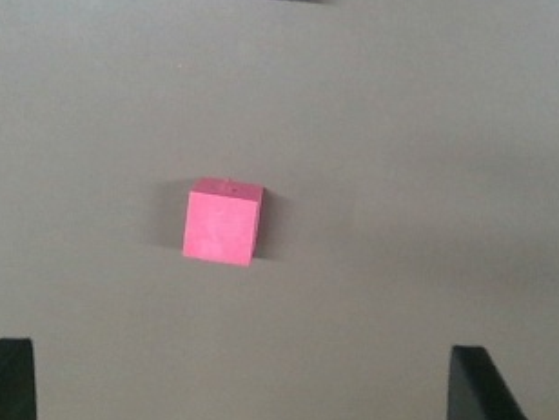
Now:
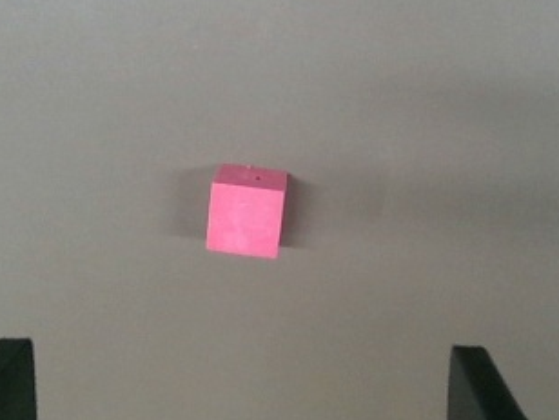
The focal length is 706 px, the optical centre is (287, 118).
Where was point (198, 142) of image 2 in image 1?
[180, 156]
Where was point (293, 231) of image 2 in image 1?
[267, 243]
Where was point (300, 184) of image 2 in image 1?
[274, 198]
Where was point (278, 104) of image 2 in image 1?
[256, 121]
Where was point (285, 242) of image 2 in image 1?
[259, 253]
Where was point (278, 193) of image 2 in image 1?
[252, 203]
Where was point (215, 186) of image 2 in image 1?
[192, 195]
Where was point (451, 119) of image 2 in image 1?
[418, 139]
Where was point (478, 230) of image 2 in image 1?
[443, 246]
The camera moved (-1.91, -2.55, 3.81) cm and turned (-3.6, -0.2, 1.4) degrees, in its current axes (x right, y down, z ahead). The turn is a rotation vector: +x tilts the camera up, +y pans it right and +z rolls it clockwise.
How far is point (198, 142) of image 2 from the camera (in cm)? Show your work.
In image 1: (180, 156)
Lens distortion: small
With the camera's turn undone = (180, 156) rotated by (3.6, 0.2, -1.4) degrees = (183, 114)
Shift in y = 114 − 142 = -28 px
Pixels from centre = 114 − 118 = -4 px
Depth = (focal length × move down − pixels from centre × move ahead) / shift = (706 × (-2.55) − (-4) × 3.81) / (-28) = (-1800.3 − (-15.24)) / (-28) = -1785.06 / (-28) = 63.8 cm
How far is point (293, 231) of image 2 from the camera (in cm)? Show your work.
In image 1: (267, 243)
Lens distortion: small
With the camera's turn undone = (267, 243) rotated by (3.6, 0.2, -1.4) degrees = (272, 198)
Shift in y = 198 − 231 = -33 px
Pixels from centre = 198 − 118 = 80 px
Depth = (focal length × move down − pixels from centre × move ahead) / shift = (706 × (-2.55) − 80 × 3.81) / (-33) = (-1800.3 − 304.8) / (-33) = -2105.1 / (-33) = 63.8 cm
